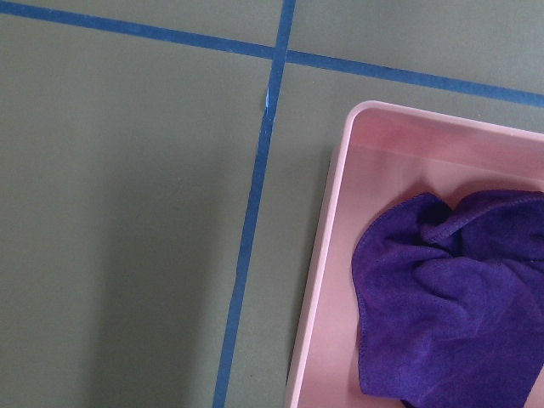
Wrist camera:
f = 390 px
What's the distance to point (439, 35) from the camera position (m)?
approximately 0.323 m
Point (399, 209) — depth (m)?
approximately 0.318 m
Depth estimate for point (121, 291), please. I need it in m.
approximately 0.329 m
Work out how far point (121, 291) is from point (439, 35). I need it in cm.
approximately 33.9 cm
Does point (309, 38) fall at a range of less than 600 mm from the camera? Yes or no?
yes
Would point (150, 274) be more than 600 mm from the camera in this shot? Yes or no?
no
